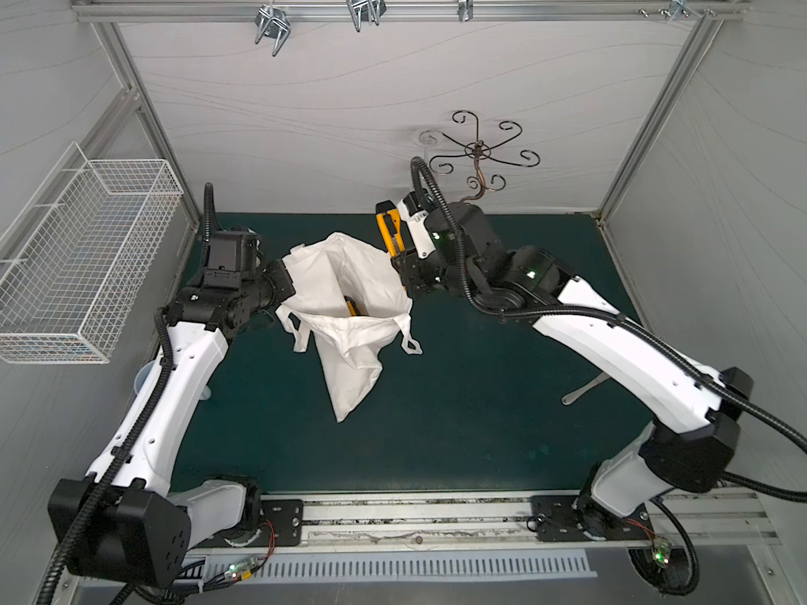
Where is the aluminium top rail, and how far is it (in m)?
(82, 10), 0.790 m
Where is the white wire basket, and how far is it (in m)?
(63, 284), 0.696 m
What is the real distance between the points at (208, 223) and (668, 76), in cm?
101.1
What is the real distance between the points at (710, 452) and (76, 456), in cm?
96.2
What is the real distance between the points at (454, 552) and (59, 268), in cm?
81.2
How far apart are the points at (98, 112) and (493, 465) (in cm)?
104.3
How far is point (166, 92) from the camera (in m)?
0.98
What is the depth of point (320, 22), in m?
0.87
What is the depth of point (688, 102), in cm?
94.7
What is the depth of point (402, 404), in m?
0.89
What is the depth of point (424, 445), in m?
0.84
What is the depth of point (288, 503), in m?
0.77
